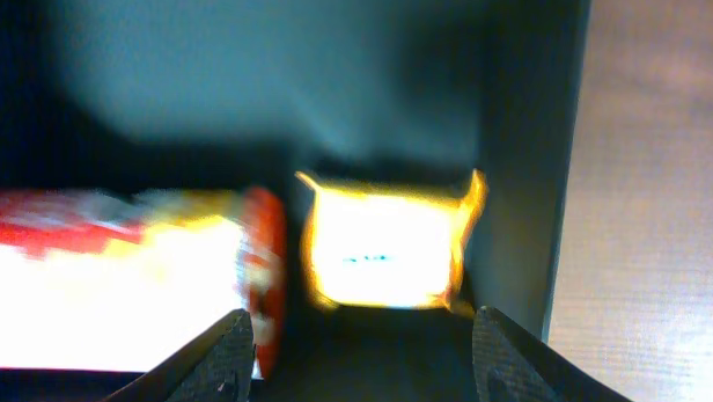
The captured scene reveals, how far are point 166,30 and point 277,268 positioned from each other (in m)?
0.113

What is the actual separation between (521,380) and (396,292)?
10.5cm

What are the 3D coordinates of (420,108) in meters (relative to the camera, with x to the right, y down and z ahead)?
(0.028, -0.041, 0.166)

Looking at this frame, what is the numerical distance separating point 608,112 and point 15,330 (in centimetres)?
24.1

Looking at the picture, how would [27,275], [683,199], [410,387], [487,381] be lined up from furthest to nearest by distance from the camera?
[683,199]
[410,387]
[27,275]
[487,381]

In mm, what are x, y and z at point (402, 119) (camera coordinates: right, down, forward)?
(20, -36, 167)

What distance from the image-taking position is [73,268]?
0.391ft

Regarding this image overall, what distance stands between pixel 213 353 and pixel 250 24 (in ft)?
0.452

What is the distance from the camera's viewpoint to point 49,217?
0.410 feet

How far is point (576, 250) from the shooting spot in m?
0.178

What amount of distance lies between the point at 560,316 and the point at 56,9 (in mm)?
270

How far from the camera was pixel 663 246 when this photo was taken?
0.176 m

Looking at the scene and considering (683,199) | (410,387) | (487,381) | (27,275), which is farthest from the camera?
(683,199)

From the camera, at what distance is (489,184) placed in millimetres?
162

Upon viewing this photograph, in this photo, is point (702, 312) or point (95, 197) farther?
point (702, 312)

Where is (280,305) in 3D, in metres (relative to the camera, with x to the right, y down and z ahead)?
(-0.034, 0.047, 0.169)

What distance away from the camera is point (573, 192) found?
0.566 feet

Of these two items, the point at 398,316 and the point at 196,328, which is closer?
the point at 196,328

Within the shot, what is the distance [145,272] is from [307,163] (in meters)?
0.080

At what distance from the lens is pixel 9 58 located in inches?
6.19

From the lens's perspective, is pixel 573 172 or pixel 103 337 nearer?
pixel 103 337

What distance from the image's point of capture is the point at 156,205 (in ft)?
0.434

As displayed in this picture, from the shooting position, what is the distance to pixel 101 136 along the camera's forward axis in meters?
0.172
